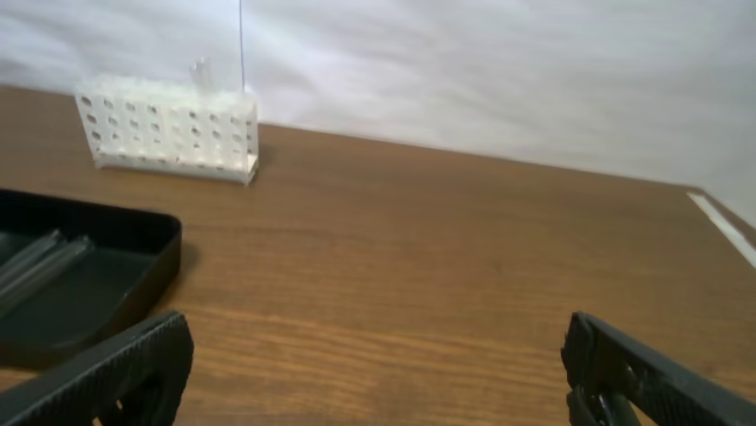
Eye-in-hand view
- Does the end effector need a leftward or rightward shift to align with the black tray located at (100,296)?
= left
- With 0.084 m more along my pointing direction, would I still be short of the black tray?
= Yes.
